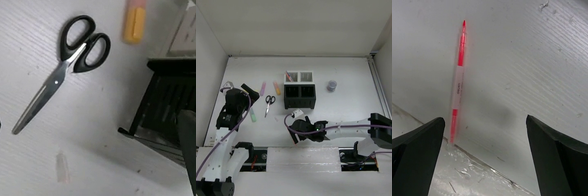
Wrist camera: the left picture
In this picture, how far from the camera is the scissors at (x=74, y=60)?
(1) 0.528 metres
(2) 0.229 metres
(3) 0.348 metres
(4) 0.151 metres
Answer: 3
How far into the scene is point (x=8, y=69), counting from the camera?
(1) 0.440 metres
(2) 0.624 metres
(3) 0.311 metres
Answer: 3
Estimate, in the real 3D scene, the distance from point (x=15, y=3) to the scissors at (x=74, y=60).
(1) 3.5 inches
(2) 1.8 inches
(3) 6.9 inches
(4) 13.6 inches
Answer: 1
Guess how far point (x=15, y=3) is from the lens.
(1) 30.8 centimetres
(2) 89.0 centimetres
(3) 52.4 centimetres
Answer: 1
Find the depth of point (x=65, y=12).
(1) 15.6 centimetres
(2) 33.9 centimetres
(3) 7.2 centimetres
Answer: 2
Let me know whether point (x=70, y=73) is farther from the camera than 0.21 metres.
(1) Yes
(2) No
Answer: 1
